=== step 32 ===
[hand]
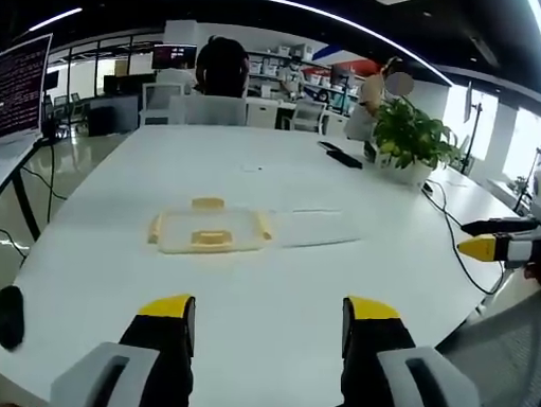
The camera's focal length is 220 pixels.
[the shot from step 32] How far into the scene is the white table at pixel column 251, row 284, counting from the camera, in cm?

Roughly 29.0 cm

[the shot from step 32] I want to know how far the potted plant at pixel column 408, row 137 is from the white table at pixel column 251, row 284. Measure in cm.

Roughly 73.6 cm

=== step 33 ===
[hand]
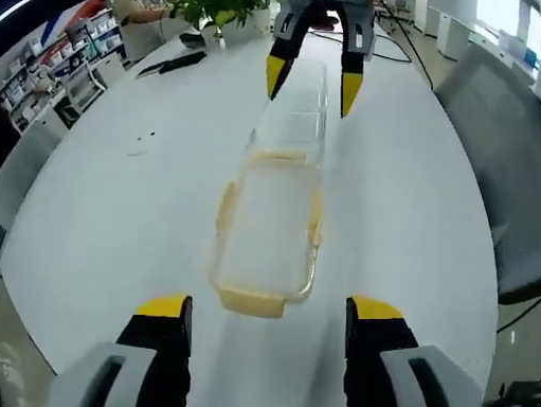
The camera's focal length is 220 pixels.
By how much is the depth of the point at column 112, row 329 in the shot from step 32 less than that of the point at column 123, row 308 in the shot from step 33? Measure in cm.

3.8 cm

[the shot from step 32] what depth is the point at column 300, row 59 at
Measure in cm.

Roughly 503.0 cm

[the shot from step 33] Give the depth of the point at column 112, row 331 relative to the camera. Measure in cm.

Roughly 20.0 cm

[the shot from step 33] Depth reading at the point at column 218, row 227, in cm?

Roughly 26.1 cm

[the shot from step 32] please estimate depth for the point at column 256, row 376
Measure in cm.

Roughly 17.8 cm

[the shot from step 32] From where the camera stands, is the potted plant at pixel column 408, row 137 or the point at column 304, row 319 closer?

The point at column 304, row 319

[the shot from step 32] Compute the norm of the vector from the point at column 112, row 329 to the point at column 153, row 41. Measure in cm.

Roughly 626.4 cm

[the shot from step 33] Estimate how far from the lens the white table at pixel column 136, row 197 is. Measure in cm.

Roughly 31.1 cm

